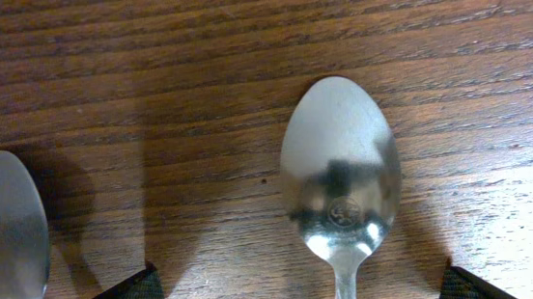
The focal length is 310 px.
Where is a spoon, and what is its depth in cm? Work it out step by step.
Pixel: (340, 175)
Opposite edges: (288, 212), (396, 212)
Size in pixels = 396 - 288 = 108 px
Real size ≈ 2.7 cm
Distance from the camera = focal length * real size / size in pixels = 310 * 2.7 / 108 = 7.8 cm
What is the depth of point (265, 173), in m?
0.082
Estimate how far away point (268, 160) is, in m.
0.081
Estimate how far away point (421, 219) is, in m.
0.088
